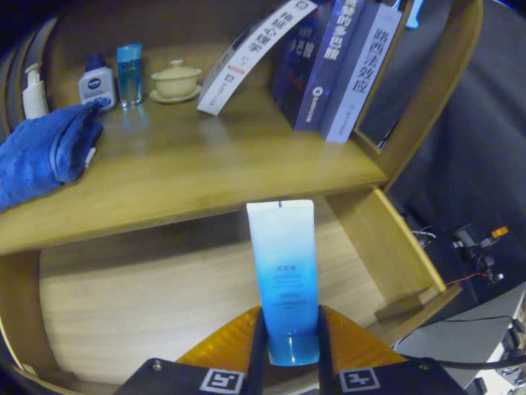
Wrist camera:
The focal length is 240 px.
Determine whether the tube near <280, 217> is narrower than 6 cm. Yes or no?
Yes.
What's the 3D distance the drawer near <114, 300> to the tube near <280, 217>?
Roughly 26.2 cm in a straight line.
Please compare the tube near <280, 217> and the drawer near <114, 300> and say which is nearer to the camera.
The tube is in front.
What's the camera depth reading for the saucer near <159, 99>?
Around 28.2 cm.
